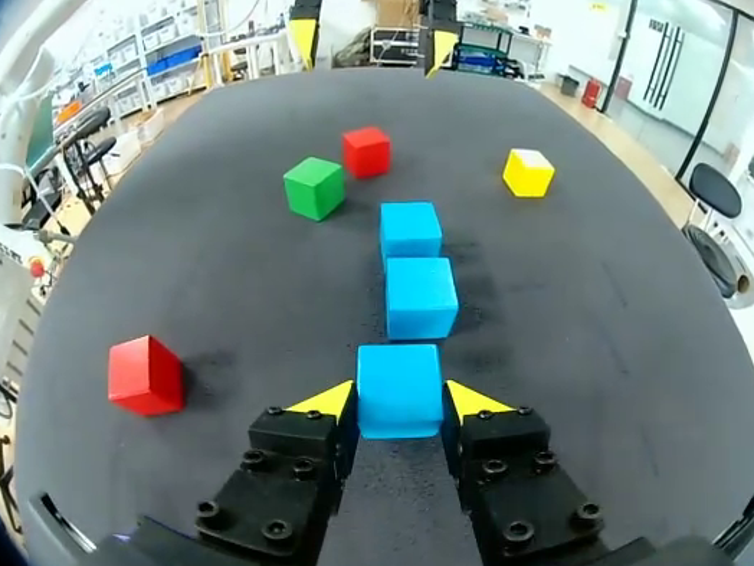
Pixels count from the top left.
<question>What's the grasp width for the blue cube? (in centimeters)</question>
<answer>~3 cm</answer>
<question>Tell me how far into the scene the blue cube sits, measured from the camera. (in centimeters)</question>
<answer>~10 cm</answer>
